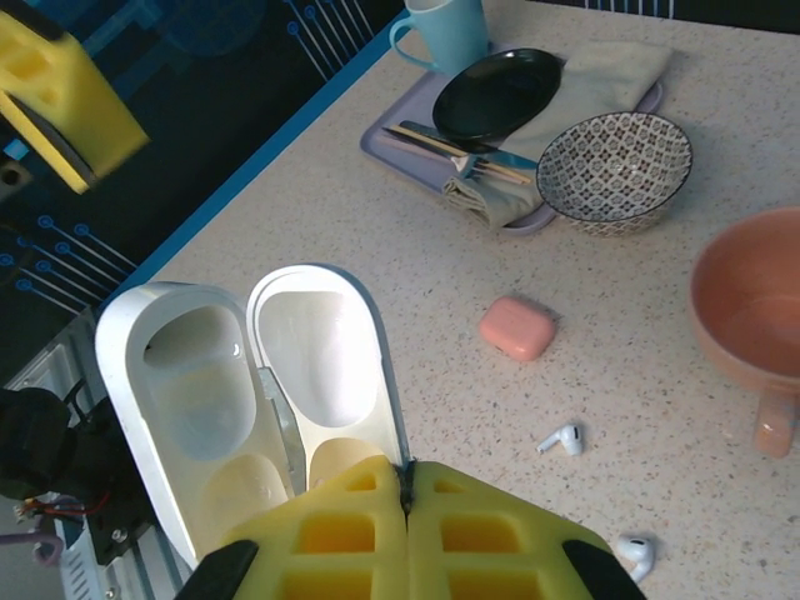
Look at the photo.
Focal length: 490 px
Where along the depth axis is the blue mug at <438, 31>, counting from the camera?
Around 57.2 cm.
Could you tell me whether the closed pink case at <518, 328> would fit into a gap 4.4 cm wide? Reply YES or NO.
NO.
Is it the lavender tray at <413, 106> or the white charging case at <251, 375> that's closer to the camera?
The white charging case.
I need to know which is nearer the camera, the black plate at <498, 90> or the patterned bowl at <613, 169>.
The patterned bowl.
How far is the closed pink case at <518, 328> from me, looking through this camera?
Around 40.0 cm.
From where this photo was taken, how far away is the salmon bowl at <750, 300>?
Around 34.1 cm.
